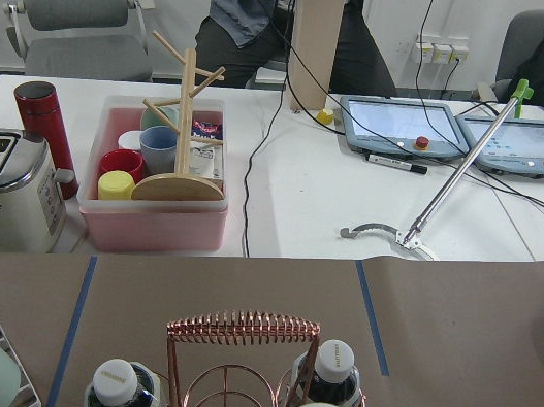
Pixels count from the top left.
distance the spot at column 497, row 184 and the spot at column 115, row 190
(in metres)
0.84 metres.
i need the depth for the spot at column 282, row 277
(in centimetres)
71 centimetres.
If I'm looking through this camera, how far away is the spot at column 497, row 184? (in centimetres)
110 centimetres.
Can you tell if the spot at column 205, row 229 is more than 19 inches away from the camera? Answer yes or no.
Yes.
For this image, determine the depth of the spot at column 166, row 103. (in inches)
37 inches.
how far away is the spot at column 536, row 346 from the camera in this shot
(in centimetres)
66 centimetres.
